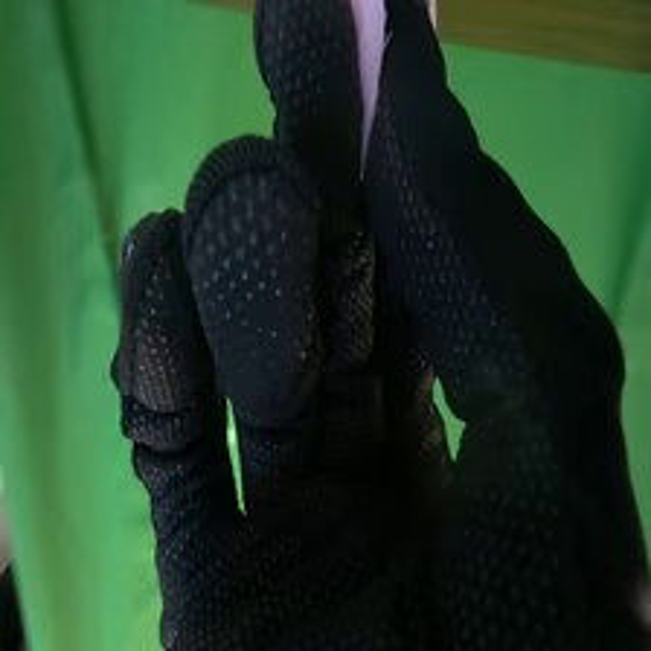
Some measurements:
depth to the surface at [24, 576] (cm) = 73.7
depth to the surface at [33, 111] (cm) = 60.7
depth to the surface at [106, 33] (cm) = 62.5
